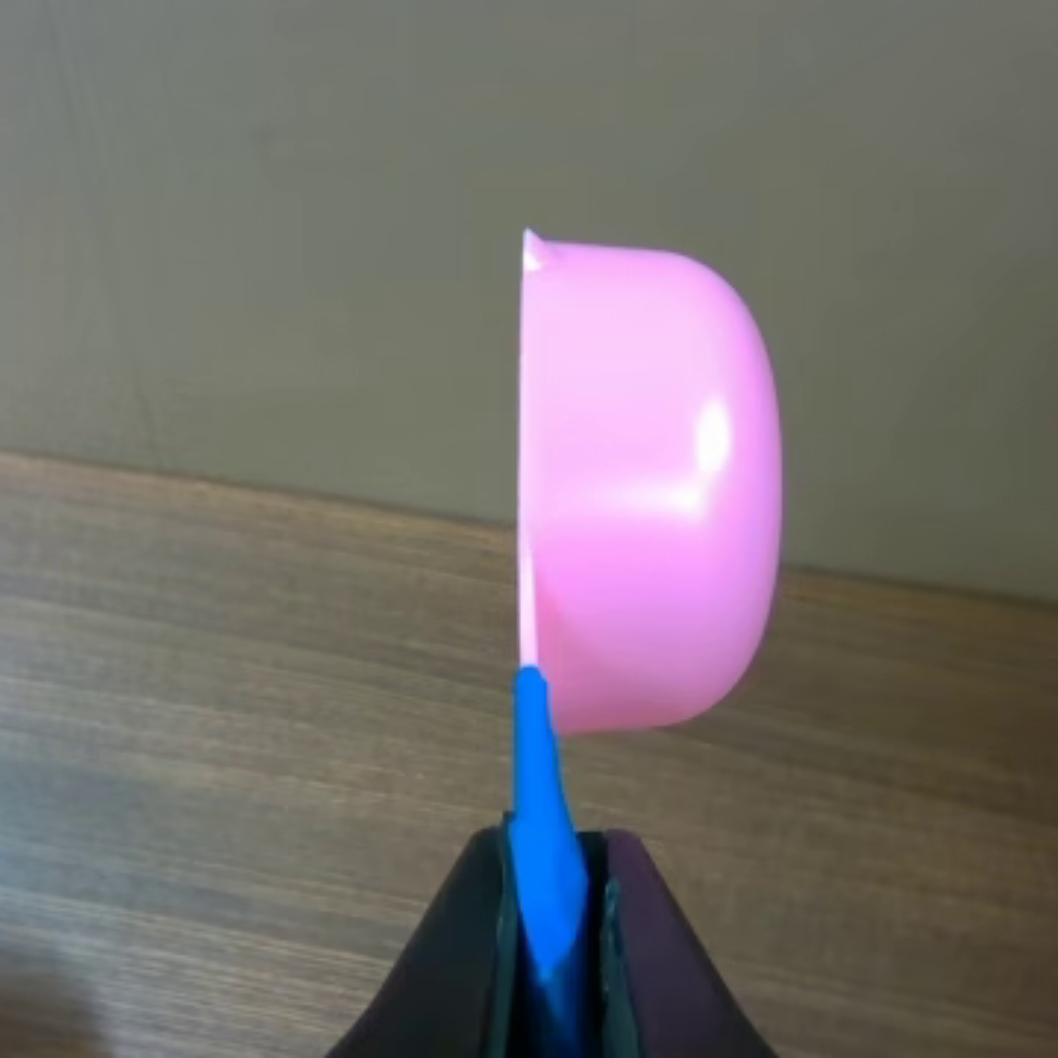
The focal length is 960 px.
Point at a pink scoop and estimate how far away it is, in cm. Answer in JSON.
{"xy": [645, 377], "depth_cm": 11.2}
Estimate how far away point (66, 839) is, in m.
0.382
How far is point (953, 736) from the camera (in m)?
0.459
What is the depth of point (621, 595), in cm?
11.1
